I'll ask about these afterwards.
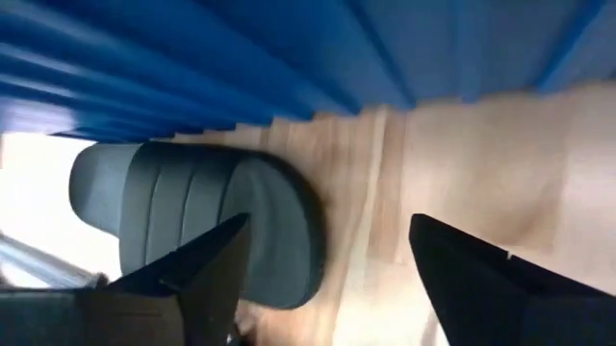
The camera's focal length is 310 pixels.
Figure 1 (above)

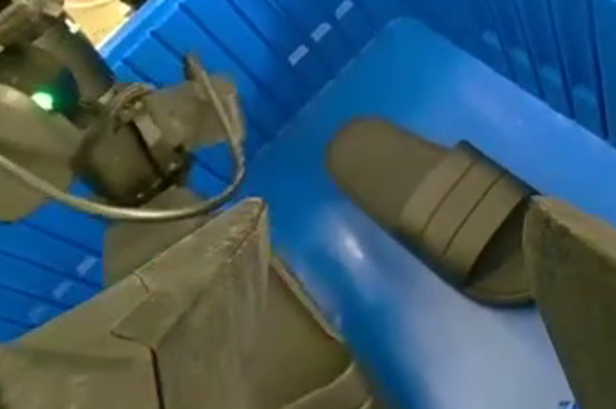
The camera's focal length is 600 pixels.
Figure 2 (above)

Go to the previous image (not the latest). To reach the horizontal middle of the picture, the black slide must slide right.
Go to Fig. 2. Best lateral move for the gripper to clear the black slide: left.
